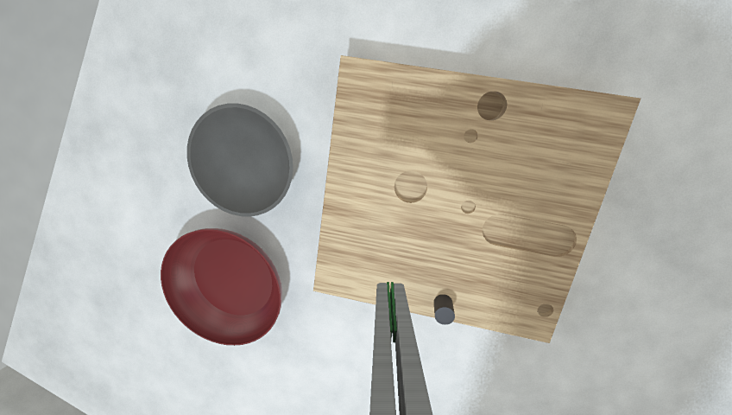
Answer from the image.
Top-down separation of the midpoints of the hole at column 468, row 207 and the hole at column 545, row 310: 101 millimeters
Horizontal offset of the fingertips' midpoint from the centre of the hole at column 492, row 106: 91 millimeters
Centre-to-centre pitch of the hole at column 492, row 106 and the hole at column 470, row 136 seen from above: 23 millimeters
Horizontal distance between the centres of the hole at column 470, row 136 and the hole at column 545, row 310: 145 millimeters
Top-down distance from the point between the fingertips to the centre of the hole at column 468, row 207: 46 millimeters
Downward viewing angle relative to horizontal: 72 degrees
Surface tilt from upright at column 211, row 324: 39 degrees
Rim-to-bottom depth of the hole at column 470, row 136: 3 millimeters
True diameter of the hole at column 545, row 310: 12 millimeters
